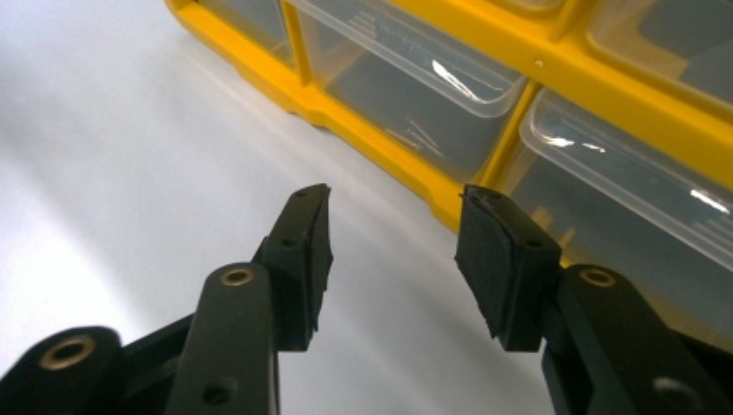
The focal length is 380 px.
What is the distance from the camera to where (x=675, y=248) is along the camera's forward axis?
0.402 ft

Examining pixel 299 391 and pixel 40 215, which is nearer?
pixel 299 391

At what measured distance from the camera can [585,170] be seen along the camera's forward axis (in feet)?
0.354

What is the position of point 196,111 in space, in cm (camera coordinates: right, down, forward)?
(-11.4, -6.4, 25.1)

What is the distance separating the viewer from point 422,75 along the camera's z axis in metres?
0.128

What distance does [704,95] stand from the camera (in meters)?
0.084

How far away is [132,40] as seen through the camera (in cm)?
28.4

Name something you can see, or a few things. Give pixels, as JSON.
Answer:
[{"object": "clear drawers", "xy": [450, 78]}]

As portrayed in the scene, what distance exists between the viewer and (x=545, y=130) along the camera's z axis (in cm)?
11.1

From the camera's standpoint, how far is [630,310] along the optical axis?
2.44 inches

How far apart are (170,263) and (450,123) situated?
0.532ft

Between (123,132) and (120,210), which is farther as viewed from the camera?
(123,132)

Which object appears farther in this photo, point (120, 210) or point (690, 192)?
point (120, 210)

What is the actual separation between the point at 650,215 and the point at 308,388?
0.150 metres

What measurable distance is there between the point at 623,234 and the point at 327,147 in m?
0.159

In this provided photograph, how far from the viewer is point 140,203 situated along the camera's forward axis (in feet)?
0.724

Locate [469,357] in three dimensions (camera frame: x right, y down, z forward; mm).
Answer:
(48, 70, 175)

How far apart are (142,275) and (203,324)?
16.9 cm
